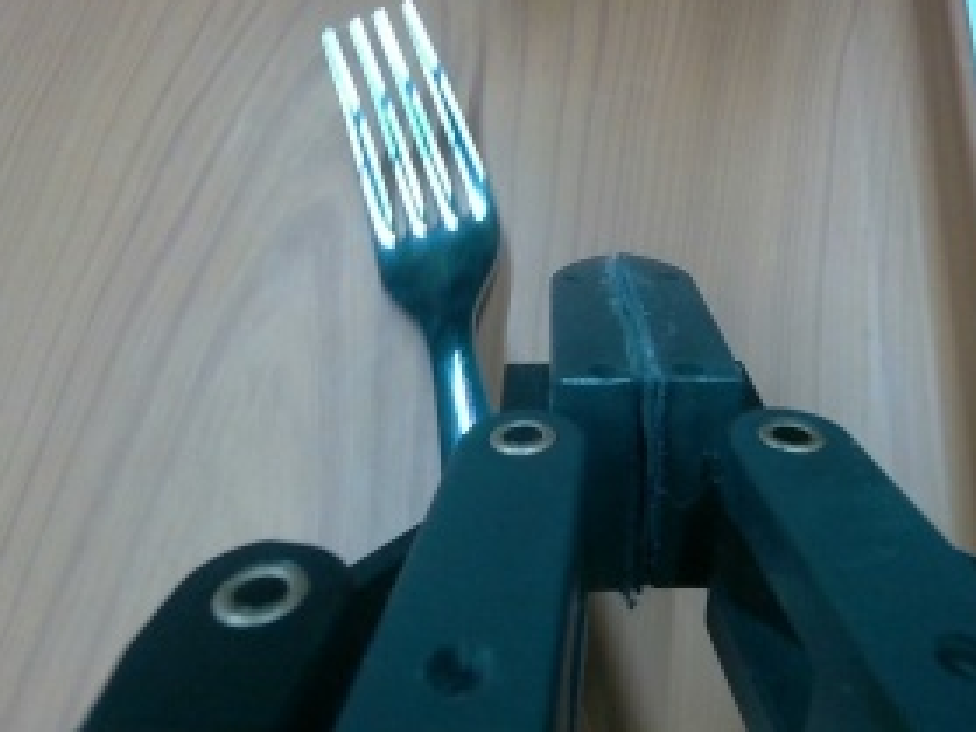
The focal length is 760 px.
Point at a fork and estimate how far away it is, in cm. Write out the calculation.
Pixel: (435, 239)
Opposite edges: (375, 243), (494, 214)
Apparent size = √((494 - 375)² + (243 - 214)²) = 122 px
Physical size ≈ 2.4 cm
Depth = focal length · physical size / apparent size = 760 · 2.4 / 122 = 15.0 cm
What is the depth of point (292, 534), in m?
0.13
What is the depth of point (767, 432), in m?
0.08
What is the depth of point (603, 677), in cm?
10.9
